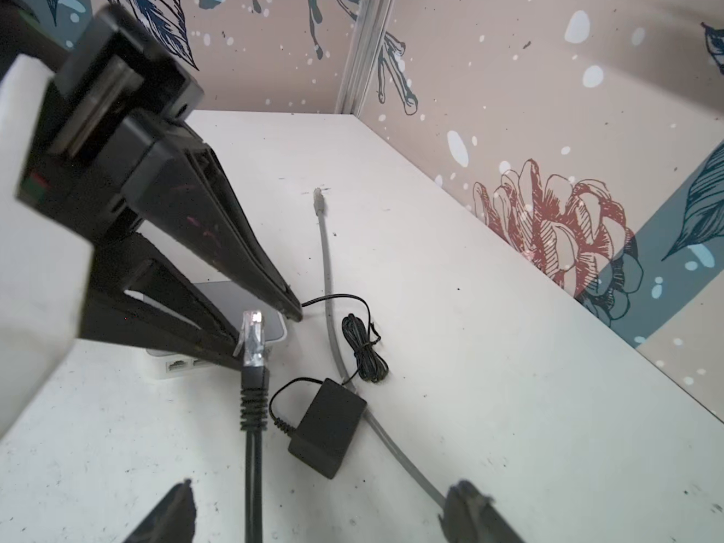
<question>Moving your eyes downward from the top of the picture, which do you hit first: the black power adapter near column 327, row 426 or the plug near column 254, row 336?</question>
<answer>the plug</answer>
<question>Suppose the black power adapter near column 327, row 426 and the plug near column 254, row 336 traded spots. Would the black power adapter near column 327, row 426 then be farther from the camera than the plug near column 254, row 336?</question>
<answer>no</answer>
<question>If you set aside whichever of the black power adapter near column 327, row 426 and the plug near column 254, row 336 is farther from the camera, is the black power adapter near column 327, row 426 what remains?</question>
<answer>no</answer>
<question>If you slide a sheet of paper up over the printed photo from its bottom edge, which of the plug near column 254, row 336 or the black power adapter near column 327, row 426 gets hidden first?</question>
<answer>the black power adapter</answer>
